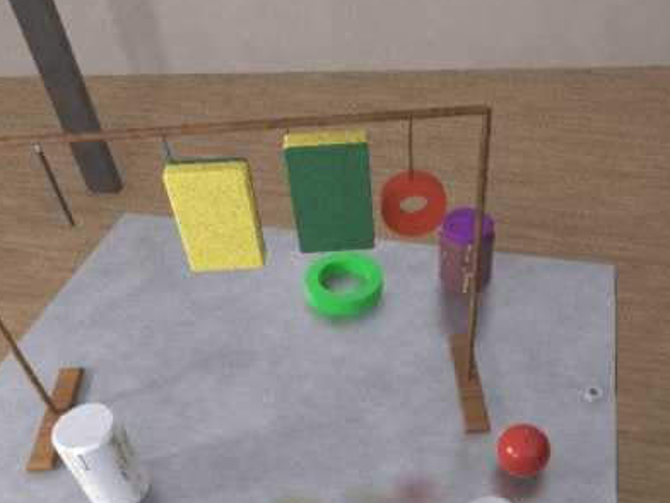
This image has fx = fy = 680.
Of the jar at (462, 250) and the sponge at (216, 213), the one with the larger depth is the jar.
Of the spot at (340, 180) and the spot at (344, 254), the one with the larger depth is the spot at (344, 254).
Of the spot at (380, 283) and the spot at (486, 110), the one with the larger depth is the spot at (380, 283).
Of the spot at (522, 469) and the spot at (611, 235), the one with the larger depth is the spot at (611, 235).
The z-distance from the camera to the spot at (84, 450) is 69 cm.
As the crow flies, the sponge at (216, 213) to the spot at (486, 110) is 26 cm.
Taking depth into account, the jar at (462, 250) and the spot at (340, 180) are 36 cm apart.
